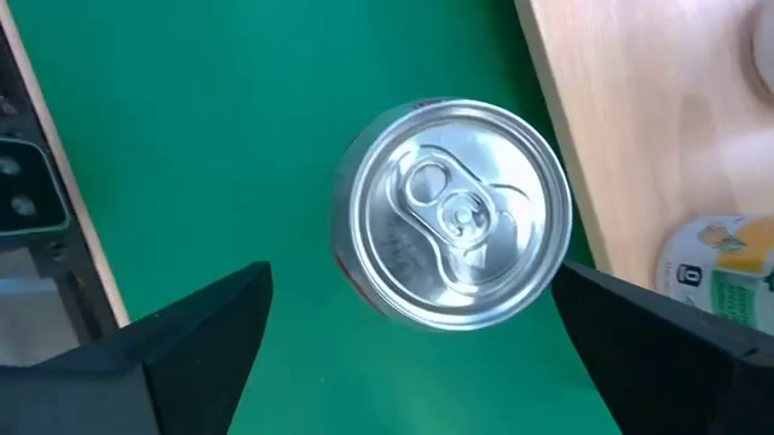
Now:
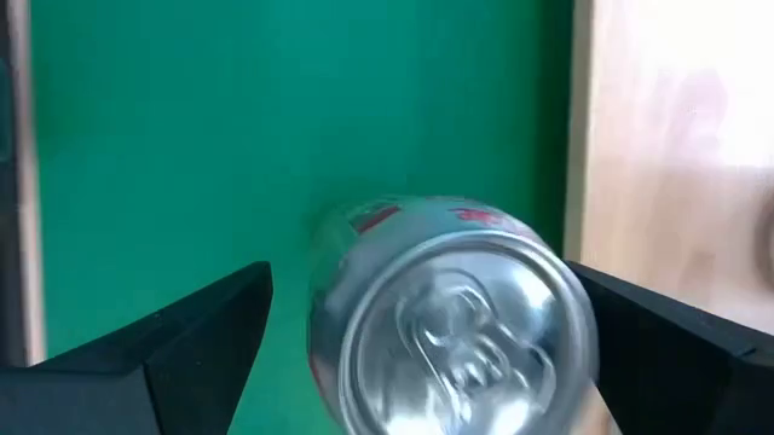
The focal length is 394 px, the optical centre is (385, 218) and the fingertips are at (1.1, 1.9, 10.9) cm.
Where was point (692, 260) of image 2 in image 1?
[684, 106]
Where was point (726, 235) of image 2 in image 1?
[711, 68]
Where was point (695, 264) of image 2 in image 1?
[690, 110]
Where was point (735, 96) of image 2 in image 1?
out of view
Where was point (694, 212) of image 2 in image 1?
[669, 54]
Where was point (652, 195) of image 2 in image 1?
[617, 40]
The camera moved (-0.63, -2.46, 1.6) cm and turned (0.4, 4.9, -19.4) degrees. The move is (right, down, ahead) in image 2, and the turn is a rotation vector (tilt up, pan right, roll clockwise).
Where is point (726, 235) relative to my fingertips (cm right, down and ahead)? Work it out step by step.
Match in image 1: (711, 68)
Lens distortion: small
With the camera's turn undone = (711, 68) rotated by (-0.4, -4.9, 19.4) degrees = (686, 184)
Parallax in y = 184 - 235 = -51 px
Pixels from centre = 184 - 218 = -34 px
Depth = (focal length × move down - pixels from centre × move ahead) / parallax = (394 × (-2.46) - (-34) × 1.6) / (-51) = (-969.24 - (-54.4)) / (-51) = -914.84 / (-51) = 17.9 cm
Right of the camera ≈ 15.7 cm
Down from the camera ≈ 0.8 cm
Offset = (right, down, depth) - fingertips = (15.7, 0.8, 17.9) - (1.1, 1.9, 10.9) = (14.6, -1.1, 7.0) cm
Between the fingers? no
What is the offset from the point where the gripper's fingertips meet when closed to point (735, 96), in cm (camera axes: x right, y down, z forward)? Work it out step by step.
Match in image 1: out of view, so can't triangulate
Depth ≈ 17.2 cm
Right of the camera ≈ 15.5 cm
Down from the camera ≈ -5.4 cm
Offset = (right, down, depth) - fingertips = (15.5, -5.4, 17.2) - (1.1, 1.9, 10.9) = (14.4, -7.3, 6.3) cm
Between the fingers? no
